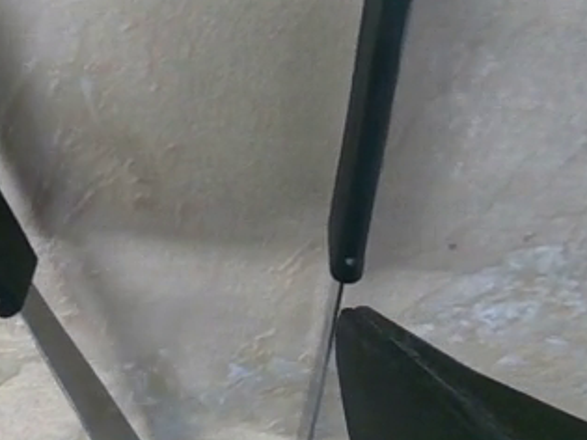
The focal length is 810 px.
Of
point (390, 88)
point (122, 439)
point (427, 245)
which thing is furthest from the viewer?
point (122, 439)

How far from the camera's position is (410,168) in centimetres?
16.1

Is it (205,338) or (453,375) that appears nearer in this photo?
(453,375)

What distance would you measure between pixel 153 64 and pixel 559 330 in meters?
0.10

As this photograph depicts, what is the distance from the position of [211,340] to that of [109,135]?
5.2 cm

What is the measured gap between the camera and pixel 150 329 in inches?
6.99

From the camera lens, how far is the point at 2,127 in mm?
154

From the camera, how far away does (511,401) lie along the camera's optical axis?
0.10 meters

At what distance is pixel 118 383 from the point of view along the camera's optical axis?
0.18 metres

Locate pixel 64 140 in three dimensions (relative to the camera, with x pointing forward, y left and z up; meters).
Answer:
(0.156, 0.046, 0.016)

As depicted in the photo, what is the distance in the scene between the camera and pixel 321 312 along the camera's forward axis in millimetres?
176

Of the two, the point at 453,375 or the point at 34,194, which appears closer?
the point at 453,375

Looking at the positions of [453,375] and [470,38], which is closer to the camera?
[453,375]

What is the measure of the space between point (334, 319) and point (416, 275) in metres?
0.02

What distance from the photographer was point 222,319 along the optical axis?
177 millimetres

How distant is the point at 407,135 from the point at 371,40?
0.02 m

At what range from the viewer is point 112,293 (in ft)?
0.57

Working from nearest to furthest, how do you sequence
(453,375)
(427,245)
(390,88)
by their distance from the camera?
(453,375), (390,88), (427,245)

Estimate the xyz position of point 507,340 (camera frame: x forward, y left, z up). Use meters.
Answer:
(0.180, -0.044, -0.025)

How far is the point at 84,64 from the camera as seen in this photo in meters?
0.15

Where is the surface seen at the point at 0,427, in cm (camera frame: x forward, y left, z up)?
(19.2, 7.3, -5.2)

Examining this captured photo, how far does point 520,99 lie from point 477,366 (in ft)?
0.20
